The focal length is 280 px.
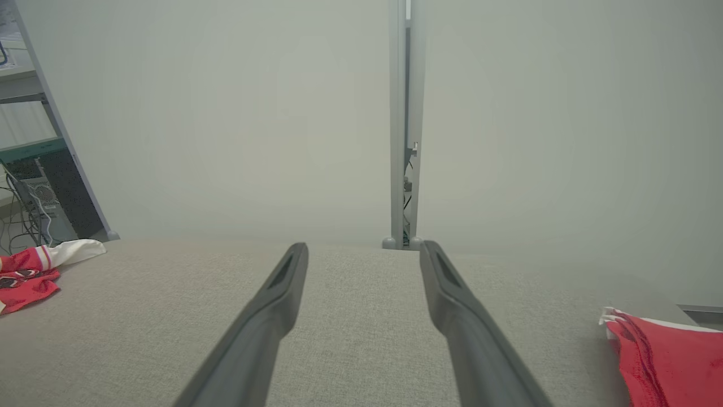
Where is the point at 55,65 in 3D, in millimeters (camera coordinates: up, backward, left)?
(445, -715, 841)

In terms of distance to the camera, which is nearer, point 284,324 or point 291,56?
point 284,324

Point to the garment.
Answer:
(27, 272)

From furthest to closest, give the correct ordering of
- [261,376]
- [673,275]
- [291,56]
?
[673,275], [291,56], [261,376]

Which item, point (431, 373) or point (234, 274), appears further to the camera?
point (234, 274)

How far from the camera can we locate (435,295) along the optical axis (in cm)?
8.7

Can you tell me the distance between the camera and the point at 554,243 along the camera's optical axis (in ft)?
2.342

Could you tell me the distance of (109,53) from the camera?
0.683 m

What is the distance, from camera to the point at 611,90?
0.549 metres

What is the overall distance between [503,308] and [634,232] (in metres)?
0.597

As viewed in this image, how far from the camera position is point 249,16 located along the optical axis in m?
0.610

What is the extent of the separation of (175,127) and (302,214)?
415mm

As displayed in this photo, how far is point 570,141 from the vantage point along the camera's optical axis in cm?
60.6

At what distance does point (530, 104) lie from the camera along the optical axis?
1.943ft

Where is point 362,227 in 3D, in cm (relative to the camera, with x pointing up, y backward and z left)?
(-0.2, -79.9, -0.4)

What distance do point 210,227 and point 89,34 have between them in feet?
1.903

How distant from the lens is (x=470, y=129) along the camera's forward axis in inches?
25.14

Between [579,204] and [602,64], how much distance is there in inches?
11.88
